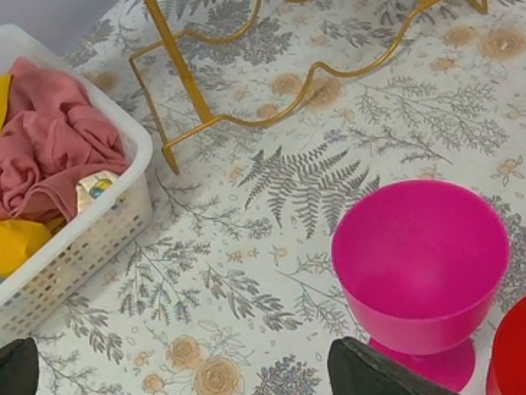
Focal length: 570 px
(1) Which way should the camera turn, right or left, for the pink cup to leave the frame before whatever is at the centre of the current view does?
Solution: Left.
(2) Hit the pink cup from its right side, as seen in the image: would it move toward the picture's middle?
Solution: Yes.
